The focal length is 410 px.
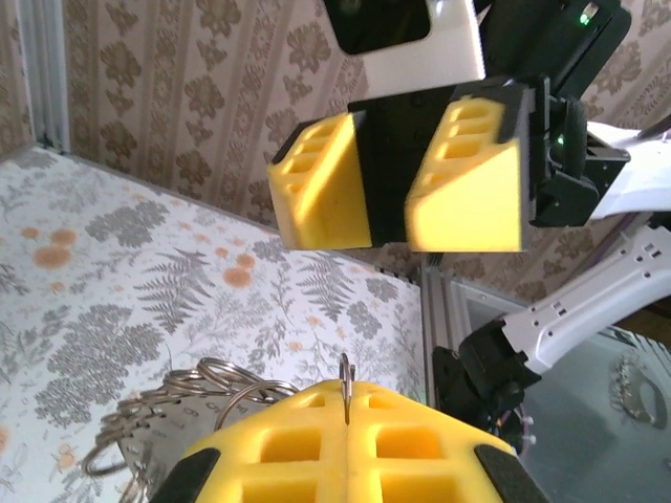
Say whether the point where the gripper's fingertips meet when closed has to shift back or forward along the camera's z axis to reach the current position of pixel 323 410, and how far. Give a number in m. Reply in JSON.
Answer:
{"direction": "back", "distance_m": 0.018}

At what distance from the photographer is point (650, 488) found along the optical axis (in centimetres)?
58.0

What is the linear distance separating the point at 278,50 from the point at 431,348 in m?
0.52

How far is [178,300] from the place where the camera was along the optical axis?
1.787 feet

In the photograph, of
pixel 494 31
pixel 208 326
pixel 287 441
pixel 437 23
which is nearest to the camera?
pixel 287 441

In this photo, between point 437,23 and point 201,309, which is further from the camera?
point 201,309

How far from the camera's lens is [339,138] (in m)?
0.15

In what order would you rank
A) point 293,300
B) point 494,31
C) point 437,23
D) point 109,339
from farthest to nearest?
point 293,300
point 109,339
point 494,31
point 437,23

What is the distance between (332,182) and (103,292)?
0.48 m

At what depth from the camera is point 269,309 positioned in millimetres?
589

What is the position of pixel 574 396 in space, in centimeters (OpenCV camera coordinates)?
(38.9, 23.9, 66.9)

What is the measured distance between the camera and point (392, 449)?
7.3 cm

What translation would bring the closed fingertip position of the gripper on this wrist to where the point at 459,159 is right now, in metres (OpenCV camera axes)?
(0.033, -0.061, 0.023)

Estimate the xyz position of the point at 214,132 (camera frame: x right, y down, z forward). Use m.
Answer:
(-0.216, -0.208, 0.707)

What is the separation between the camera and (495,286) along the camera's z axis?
2.729ft

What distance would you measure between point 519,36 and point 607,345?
2.688ft

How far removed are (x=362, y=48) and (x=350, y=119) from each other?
3.5 cm

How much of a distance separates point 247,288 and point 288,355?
12.5 centimetres

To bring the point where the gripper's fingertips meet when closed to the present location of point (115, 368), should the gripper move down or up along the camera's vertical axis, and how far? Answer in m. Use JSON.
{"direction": "down", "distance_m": 0.094}

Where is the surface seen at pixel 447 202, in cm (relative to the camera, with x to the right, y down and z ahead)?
(2.9, -1.3, 11.0)

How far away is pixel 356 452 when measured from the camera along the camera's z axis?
0.205ft

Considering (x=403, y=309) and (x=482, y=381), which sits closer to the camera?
(x=482, y=381)

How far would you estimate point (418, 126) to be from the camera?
17.3cm

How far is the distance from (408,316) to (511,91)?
568mm

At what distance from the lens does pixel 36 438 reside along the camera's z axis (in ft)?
1.22

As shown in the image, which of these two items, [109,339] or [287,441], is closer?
[287,441]

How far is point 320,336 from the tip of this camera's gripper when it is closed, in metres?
0.50
